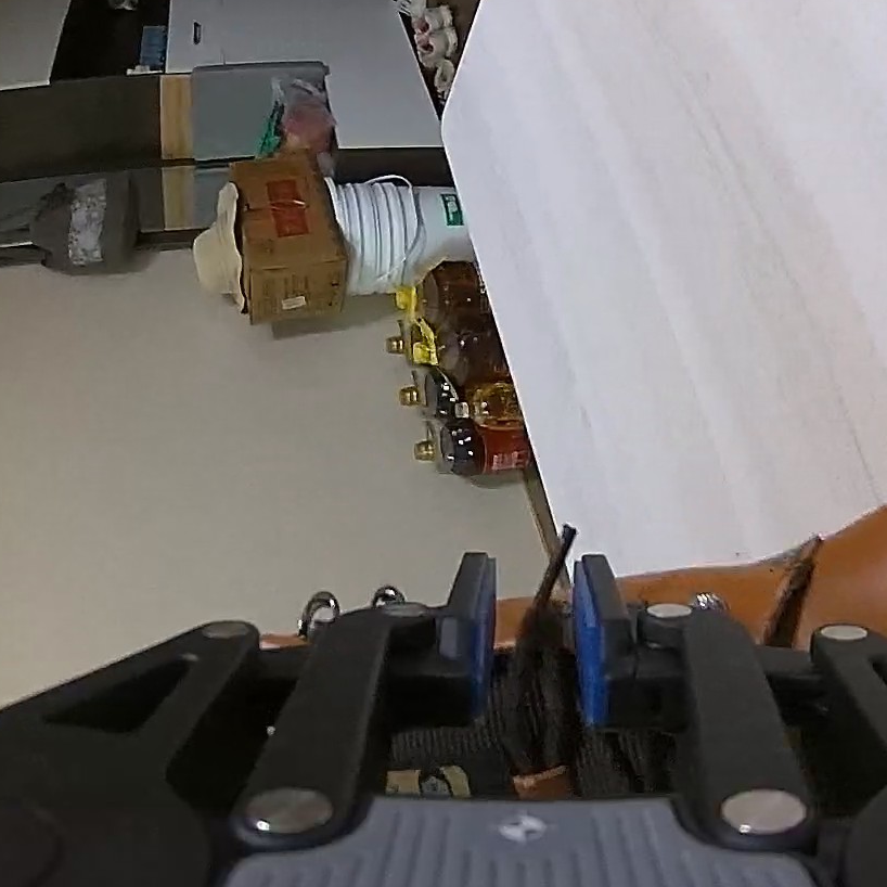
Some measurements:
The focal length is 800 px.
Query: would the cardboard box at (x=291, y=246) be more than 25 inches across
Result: No
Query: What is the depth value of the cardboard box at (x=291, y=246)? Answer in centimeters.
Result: About 201.4 centimeters
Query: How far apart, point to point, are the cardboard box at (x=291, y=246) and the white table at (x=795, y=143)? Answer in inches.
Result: About 75.3 inches
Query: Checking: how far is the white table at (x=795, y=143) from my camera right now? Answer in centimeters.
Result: About 27.0 centimeters
